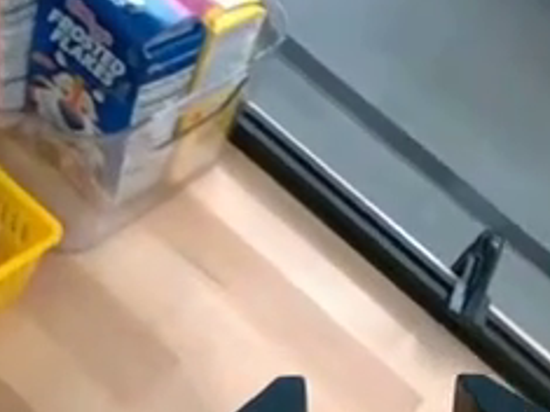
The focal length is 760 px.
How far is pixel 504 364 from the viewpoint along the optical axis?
1.484 ft

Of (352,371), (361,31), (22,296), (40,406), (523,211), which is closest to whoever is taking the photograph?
(40,406)

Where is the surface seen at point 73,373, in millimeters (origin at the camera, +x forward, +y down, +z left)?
(380, 84, 100)

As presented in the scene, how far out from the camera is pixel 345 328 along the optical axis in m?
0.444

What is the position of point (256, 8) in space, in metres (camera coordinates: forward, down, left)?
(0.395, -0.098, 0.008)

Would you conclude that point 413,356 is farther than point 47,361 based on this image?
Yes

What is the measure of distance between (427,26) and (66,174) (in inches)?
78.24

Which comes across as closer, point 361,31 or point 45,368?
point 45,368

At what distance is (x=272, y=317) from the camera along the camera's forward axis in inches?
17.11

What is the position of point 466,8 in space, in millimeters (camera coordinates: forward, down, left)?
(2404, -608, -599)

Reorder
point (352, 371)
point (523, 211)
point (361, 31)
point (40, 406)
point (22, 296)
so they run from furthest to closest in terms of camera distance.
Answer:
point (361, 31) > point (523, 211) > point (352, 371) > point (22, 296) > point (40, 406)

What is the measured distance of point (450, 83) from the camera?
2149mm

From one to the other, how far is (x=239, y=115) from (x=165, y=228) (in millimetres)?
96

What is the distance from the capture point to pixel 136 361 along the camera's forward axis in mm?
394

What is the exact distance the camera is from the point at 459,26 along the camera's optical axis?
7.650 feet

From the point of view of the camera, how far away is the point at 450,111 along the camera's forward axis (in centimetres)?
206.7

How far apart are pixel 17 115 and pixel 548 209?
1.721 m

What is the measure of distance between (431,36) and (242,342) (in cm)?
198.2

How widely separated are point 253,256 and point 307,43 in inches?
65.76

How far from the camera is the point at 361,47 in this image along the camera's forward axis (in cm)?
211.7

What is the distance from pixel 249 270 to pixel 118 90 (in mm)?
132

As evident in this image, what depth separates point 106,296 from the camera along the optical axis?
0.413 meters
